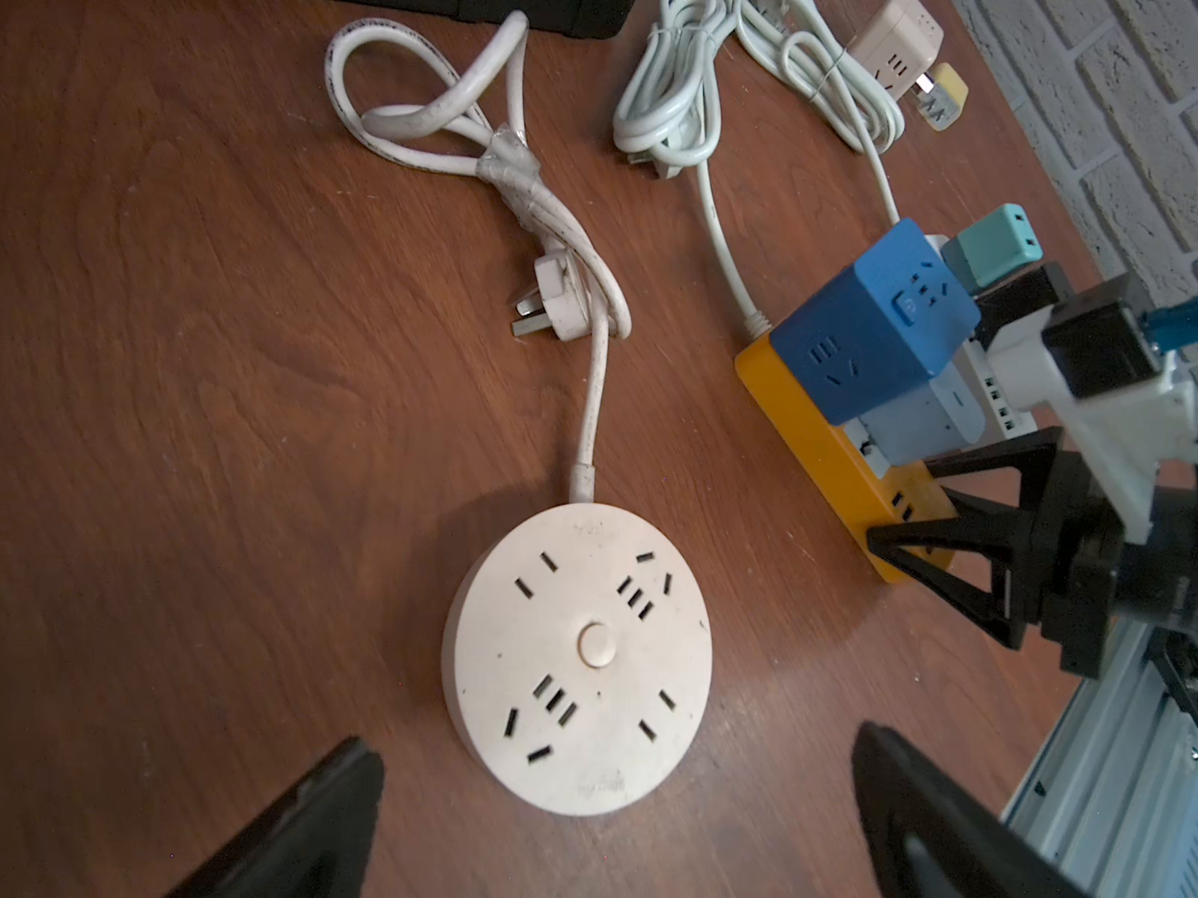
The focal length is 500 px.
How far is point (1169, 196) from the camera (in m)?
0.557
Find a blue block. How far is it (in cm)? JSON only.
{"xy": [881, 328], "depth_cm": 22.2}
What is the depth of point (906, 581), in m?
0.294
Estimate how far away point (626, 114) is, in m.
0.273
